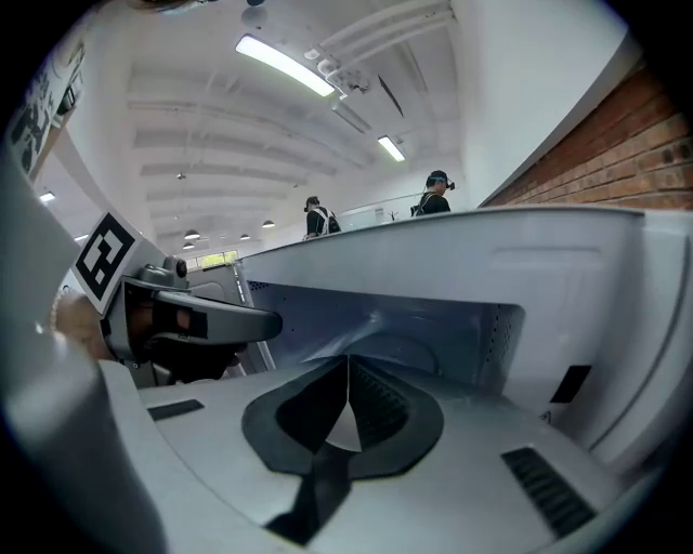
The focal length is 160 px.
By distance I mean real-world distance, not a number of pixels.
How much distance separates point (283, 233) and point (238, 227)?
1533mm

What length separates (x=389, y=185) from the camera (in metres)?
4.104

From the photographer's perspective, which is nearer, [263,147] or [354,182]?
[263,147]

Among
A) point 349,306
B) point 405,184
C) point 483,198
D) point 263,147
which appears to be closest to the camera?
point 349,306

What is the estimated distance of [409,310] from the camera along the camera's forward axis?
1.190 feet

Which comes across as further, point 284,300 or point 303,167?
point 303,167

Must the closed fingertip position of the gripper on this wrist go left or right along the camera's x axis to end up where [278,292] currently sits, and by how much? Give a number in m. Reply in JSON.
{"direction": "left", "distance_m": 0.112}

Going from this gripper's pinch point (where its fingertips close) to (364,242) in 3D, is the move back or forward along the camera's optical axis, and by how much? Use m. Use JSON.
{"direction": "back", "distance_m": 0.033}

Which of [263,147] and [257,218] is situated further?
[257,218]

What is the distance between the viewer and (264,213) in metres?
5.043

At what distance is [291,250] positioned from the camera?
113 millimetres

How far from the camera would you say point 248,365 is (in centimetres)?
22.2

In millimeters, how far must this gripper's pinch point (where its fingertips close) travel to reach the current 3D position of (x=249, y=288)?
185

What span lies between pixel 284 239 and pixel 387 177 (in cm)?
373.7

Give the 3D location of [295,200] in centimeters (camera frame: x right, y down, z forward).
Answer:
(-174.4, -243.1, 487.0)

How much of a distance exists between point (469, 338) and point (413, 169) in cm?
467.0

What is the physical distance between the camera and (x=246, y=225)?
4.856 metres

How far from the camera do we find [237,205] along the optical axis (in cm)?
416.3

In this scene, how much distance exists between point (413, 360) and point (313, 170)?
5.127 metres

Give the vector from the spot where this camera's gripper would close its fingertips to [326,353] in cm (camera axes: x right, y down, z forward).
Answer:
(-3.7, 10.0, 19.5)

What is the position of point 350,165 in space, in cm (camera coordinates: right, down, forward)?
(4.2, -325.1, 424.8)

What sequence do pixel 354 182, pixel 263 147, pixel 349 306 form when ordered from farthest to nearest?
1. pixel 354 182
2. pixel 263 147
3. pixel 349 306

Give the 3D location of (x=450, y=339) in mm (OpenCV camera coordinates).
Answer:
(186, 116, 257)

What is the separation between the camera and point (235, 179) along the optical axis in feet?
10.960

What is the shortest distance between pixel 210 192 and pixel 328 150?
3.269 metres

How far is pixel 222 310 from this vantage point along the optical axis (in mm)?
101

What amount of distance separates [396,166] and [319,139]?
7.047 feet
